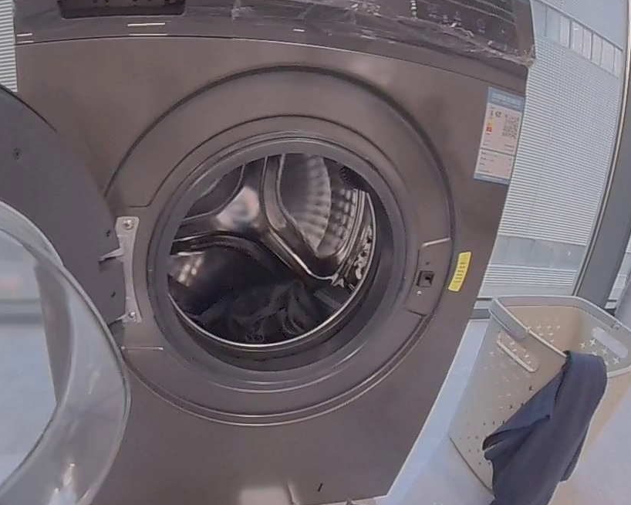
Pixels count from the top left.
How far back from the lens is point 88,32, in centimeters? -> approximately 31.7 cm
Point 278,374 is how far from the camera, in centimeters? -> approximately 53.6 cm
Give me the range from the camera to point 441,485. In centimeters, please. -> approximately 81.3 cm
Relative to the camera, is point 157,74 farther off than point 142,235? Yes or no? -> no
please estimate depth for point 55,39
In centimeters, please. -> approximately 30.7 cm
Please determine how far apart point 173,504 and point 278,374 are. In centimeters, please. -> approximately 31.4 cm
